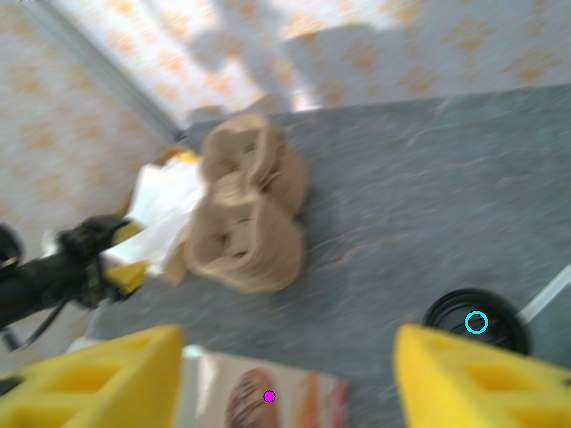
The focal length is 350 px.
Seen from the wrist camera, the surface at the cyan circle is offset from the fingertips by 19 cm right.
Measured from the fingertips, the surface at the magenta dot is 17 cm away.
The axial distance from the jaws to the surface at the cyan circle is 19 cm.
